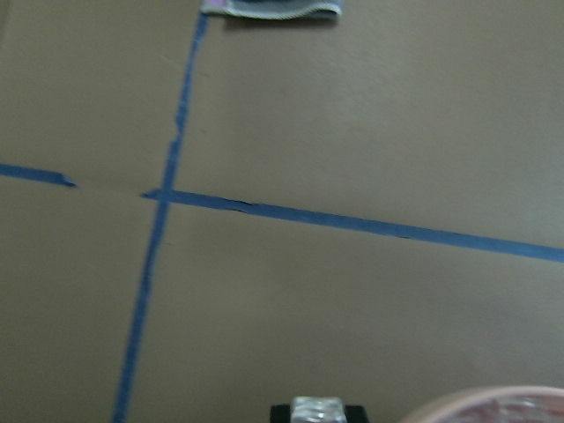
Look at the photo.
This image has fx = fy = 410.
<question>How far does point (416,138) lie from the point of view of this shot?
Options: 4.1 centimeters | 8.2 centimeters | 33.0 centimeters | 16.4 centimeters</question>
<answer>33.0 centimeters</answer>
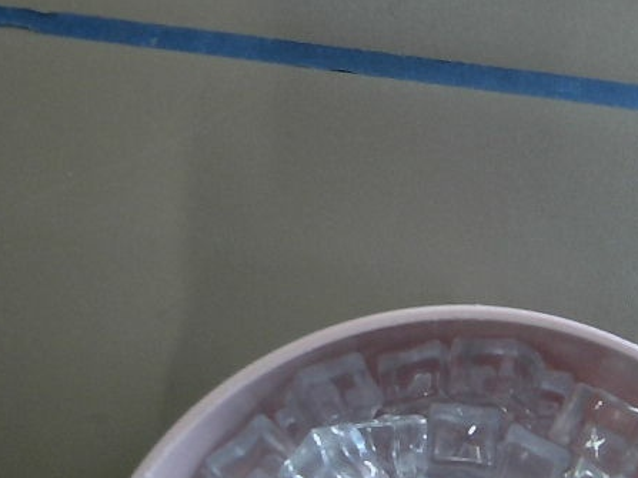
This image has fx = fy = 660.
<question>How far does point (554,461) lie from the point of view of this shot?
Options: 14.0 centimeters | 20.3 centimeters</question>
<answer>20.3 centimeters</answer>
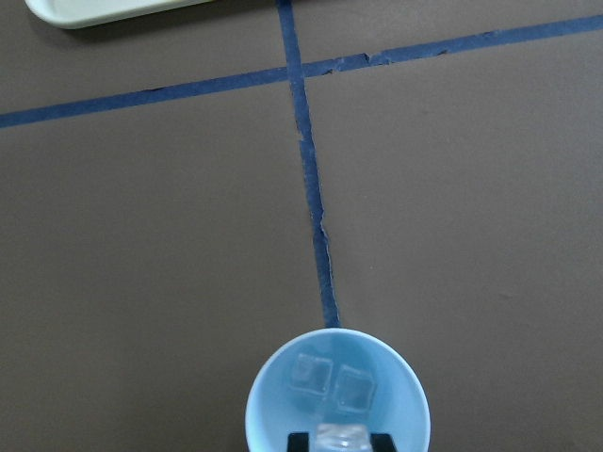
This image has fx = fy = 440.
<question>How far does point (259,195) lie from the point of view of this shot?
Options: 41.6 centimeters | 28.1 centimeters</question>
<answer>28.1 centimeters</answer>
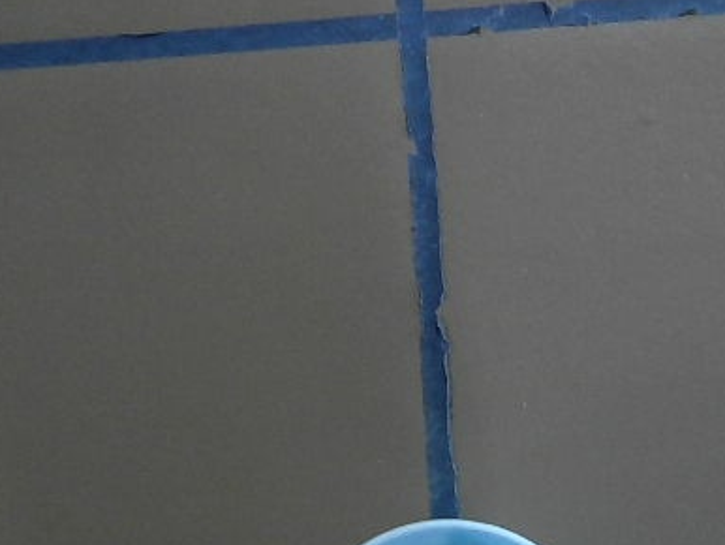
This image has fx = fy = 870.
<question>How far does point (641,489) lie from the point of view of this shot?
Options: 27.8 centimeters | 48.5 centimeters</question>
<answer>27.8 centimeters</answer>
